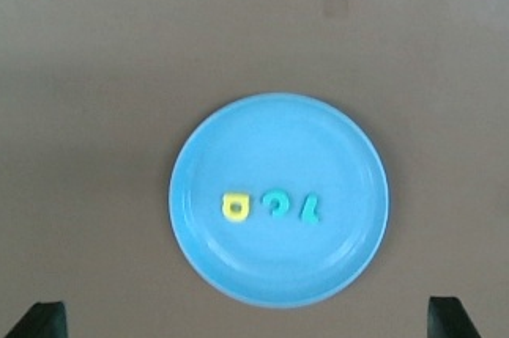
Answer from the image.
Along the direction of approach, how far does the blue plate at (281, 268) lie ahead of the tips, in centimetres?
Approximately 40.3 cm

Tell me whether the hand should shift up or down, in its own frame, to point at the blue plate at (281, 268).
Down

